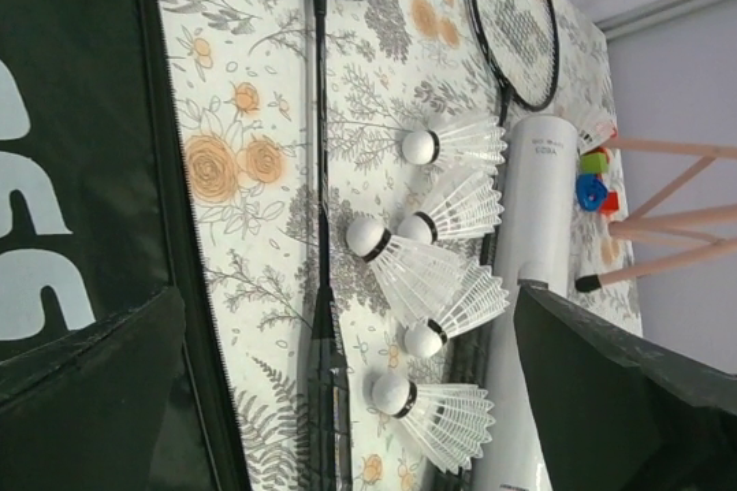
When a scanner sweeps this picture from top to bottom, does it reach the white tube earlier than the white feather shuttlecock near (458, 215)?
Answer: no
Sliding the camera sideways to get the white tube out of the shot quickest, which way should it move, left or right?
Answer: left
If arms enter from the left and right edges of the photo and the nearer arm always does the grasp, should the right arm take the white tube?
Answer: yes
